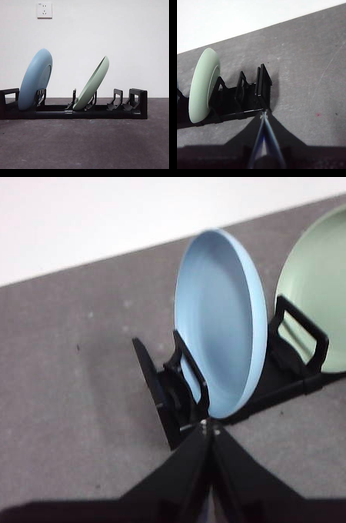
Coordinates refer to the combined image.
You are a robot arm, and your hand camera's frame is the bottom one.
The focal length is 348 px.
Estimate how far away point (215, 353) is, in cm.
41.7
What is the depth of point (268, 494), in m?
0.079
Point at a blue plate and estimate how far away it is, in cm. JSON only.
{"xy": [220, 324], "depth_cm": 40.2}
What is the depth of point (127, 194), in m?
0.693
